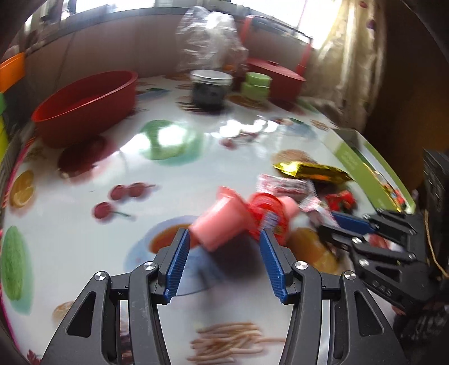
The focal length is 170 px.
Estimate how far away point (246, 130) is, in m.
0.258
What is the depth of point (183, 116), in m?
0.254
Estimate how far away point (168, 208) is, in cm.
15.2
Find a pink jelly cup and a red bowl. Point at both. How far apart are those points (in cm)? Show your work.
Pink jelly cup: pixel (229, 217), depth ~ 11.6 cm
Red bowl: pixel (89, 105), depth ~ 15.6 cm
Gap across the image ~ 22.1 cm
Depth gap = 15.6 - 11.6 = 4.0 cm
Distance = sqrt(gap across the image**2 + depth gap**2) = sqrt(22.1**2 + 4.0**2) = 22.5 cm
